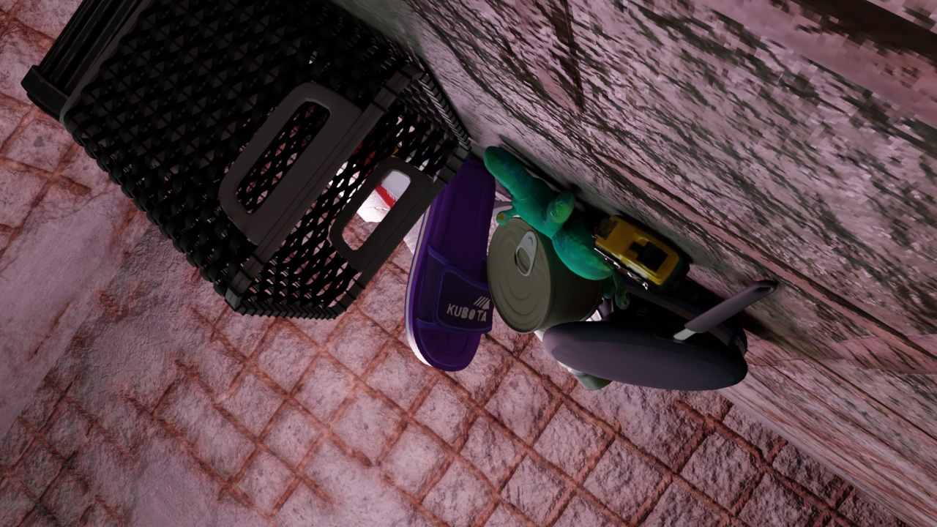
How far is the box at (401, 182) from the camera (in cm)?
93.3
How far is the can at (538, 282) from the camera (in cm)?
74.7
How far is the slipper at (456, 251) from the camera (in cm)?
81.9
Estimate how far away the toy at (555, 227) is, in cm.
64.2
